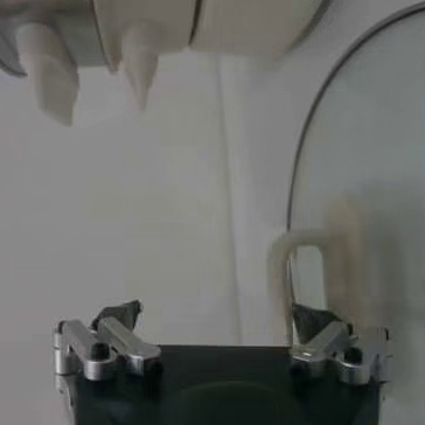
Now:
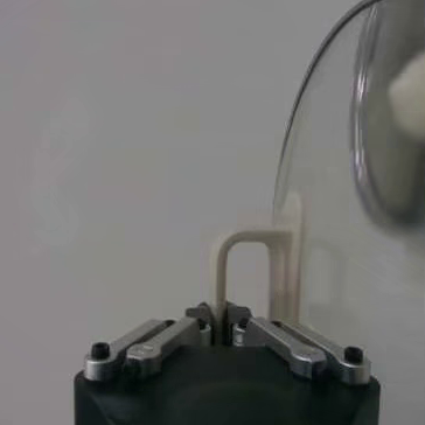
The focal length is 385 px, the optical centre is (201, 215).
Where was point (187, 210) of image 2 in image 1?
out of view
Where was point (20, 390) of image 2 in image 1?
out of view
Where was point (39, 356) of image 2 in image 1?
out of view
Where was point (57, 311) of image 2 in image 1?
out of view
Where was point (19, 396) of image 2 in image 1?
out of view
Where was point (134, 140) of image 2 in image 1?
out of view
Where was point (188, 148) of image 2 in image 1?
out of view
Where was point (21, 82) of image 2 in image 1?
out of view
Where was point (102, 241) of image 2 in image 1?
out of view
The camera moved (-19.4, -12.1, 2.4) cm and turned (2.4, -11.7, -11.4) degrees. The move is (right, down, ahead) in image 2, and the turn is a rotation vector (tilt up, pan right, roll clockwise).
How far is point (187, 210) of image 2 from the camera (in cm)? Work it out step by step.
Same point in image 1: out of view, so can't triangulate
Depth by eye ≈ 56.9 cm
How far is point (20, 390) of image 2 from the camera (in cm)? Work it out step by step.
Same point in image 1: out of view, so can't triangulate
Depth by eye ≈ 60.0 cm
